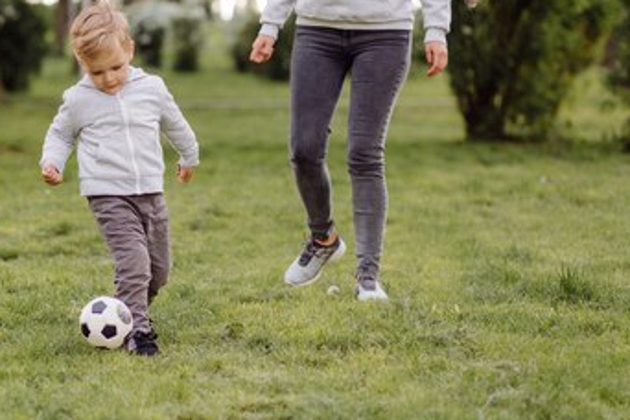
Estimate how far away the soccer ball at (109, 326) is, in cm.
523.8
